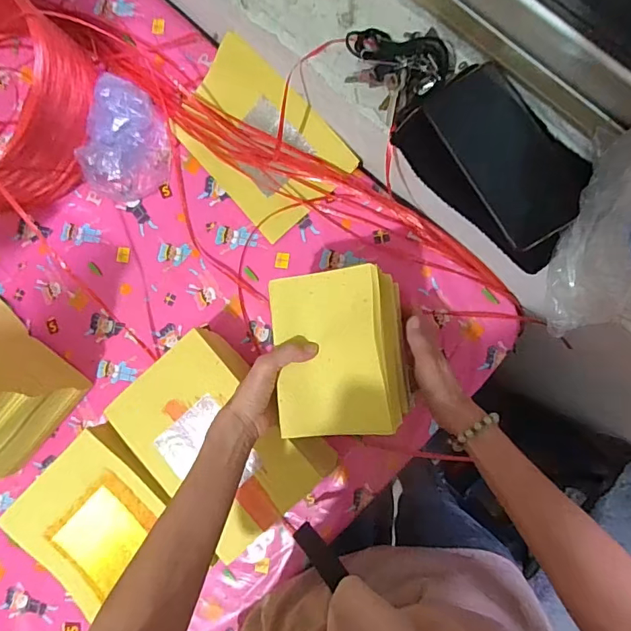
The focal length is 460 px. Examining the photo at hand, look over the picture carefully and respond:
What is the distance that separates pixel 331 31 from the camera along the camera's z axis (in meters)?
0.489

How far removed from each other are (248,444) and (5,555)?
17.98 inches

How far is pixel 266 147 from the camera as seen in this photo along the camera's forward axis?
60.9cm

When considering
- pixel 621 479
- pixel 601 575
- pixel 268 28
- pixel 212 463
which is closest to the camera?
pixel 601 575

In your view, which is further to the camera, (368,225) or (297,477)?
(368,225)

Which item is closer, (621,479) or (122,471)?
(122,471)

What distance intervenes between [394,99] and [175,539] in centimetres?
46.1

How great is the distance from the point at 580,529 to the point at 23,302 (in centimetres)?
71.1

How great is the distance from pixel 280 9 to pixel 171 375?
1.400 ft

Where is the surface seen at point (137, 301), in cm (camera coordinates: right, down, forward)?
(-24.6, -2.0, 63.6)

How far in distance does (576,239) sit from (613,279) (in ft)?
0.195

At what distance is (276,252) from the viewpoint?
24.26 inches

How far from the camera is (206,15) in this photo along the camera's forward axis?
71.4 cm

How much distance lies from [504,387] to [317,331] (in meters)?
0.790

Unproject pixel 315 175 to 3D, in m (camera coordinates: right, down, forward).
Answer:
(0.000, -0.184, 0.606)

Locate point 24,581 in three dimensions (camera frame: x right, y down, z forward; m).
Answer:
(-0.402, 0.368, 0.635)

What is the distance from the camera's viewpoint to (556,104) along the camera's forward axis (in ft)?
1.387

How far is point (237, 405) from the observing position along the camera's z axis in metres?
0.457

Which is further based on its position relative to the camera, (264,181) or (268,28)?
(264,181)

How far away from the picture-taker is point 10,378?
1.989ft

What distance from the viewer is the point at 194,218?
63.3cm

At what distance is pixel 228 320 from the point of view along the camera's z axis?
0.619m

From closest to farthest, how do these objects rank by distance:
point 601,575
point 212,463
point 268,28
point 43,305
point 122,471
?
point 601,575
point 212,463
point 268,28
point 122,471
point 43,305
